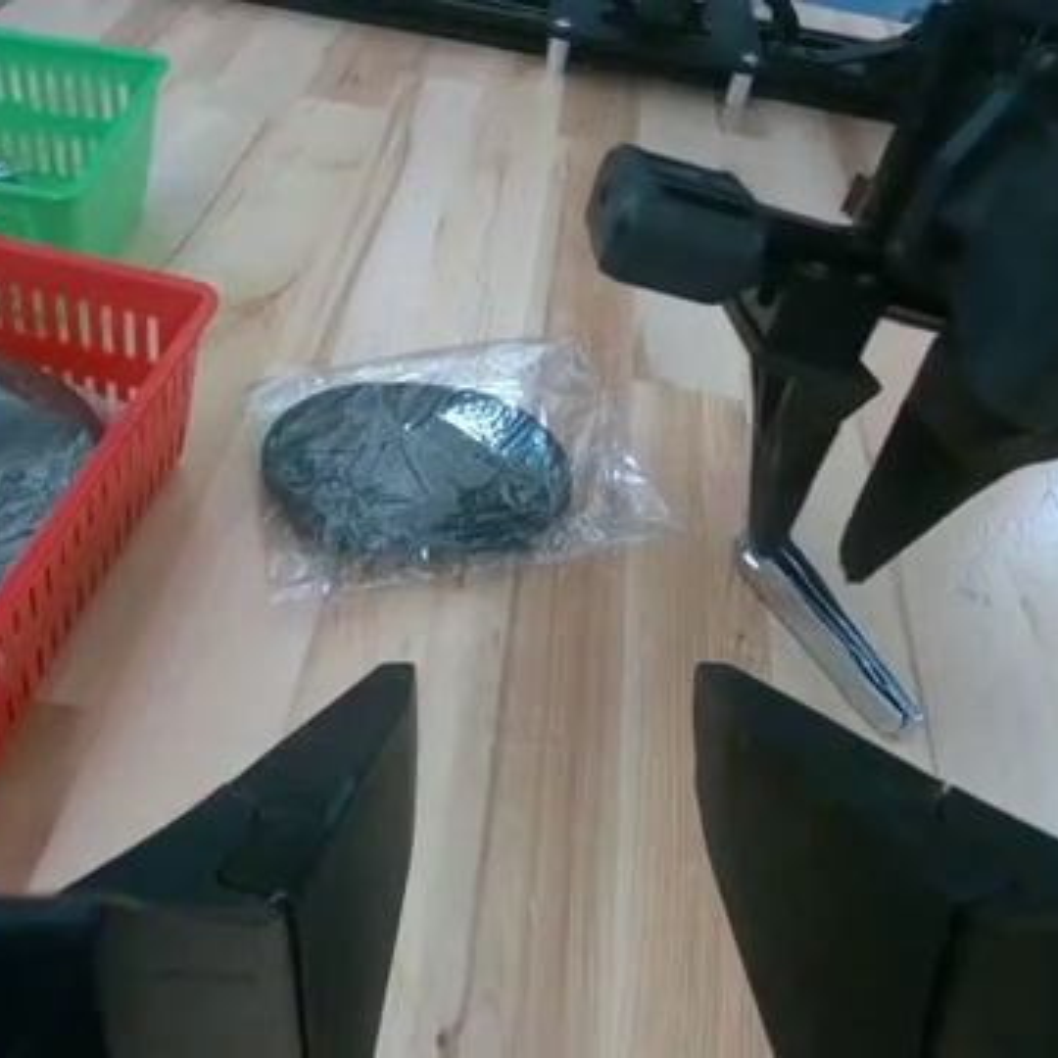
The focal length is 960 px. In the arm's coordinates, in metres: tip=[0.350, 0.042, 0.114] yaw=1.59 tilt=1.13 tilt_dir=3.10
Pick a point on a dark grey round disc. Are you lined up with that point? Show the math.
Dark grey round disc: pixel (412, 474)
Spot straight below the gripper: (469, 1050)
Gap right in the picture ≈ -0.020 m
Gap up in the picture ≈ 0.159 m
Picture right, in the arm's axes = (cos(yaw), sin(yaw)) = (cos(1.59), sin(1.59)) = (-0.019, 1.000)
Picture up, in the arm's axes = (-sin(yaw), cos(yaw)) = (-1.000, -0.019)
Move = gap right × picture right + gap up × picture up = -0.020 × (-0.019, 1.000) + 0.159 × (-1.000, -0.019) = (-0.159, -0.023) m
Goal = tip + move = (0.350, 0.042) + (-0.159, -0.023) = (0.191, 0.019) m
Distance to move = √((-0.159)² + (-0.023)²) = 0.161 m
Lined up (within 0.02 m)? 0.161 ≥ 0.02, so no
